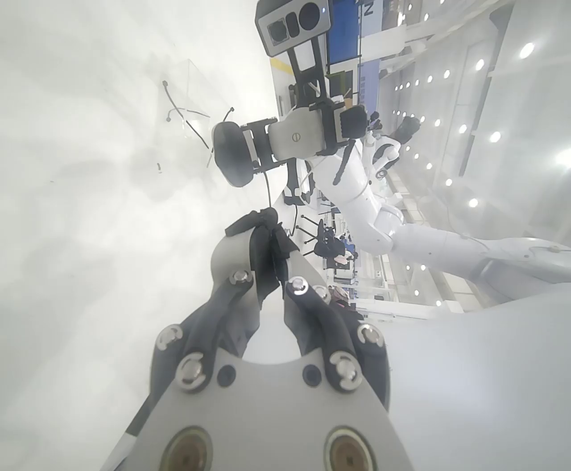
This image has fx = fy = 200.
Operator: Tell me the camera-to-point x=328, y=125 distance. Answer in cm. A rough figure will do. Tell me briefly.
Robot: I'd estimate 19 cm.
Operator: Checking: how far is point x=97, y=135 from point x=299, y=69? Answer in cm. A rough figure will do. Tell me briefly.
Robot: 22 cm
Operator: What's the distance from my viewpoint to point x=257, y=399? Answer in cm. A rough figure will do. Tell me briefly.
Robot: That's 5 cm.
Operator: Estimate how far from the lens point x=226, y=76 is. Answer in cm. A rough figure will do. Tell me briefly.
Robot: The depth is 37 cm.
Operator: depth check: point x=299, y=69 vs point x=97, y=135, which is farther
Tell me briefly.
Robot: Point x=299, y=69 lies farther out.
